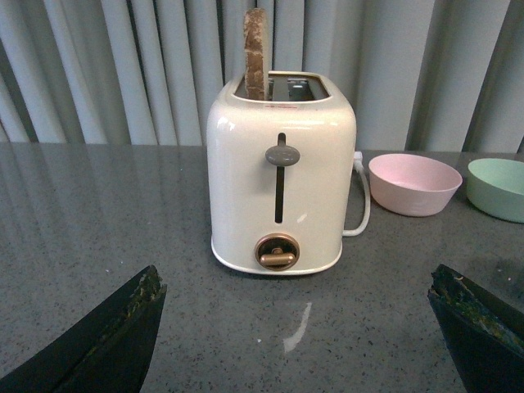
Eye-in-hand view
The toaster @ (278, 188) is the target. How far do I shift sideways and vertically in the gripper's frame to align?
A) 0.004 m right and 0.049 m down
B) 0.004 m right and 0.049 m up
A
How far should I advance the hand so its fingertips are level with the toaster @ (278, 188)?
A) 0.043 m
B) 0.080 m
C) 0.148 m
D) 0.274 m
C
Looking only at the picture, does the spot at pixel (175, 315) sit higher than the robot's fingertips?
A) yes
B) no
B
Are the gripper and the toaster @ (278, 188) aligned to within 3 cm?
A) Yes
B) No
B
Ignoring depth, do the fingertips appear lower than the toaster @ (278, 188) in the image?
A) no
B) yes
B
